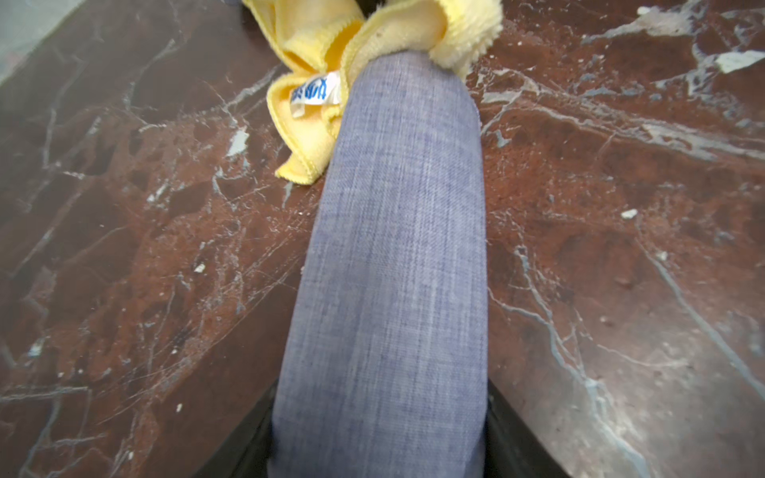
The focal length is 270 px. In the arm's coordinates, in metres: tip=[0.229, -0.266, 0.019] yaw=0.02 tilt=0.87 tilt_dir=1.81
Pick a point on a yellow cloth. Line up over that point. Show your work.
Yellow cloth: at (320, 35)
Spot straight below the gripper: (391, 384)
Error right in the image ≈ -0.030 m
Error up in the image ≈ 0.164 m
Image right, in the arm's axes = (cos(yaw), sin(yaw)) = (cos(0.02), sin(0.02)) = (1.000, 0.020)
Image up, in the arm's axes = (-sin(yaw), cos(yaw)) = (-0.020, 1.000)
Move = error right · image right + error up · image up = -0.030 · (1.000, 0.020) + 0.164 · (-0.020, 1.000) = (-0.033, 0.163) m
Target = tip + move = (0.229, -0.266) + (-0.033, 0.163) = (0.196, -0.103) m
Length of the move = √((-0.033)² + 0.163²) = 0.166 m
Lined up before the move (within 0.02 m)? 0.166 ≥ 0.02, so no
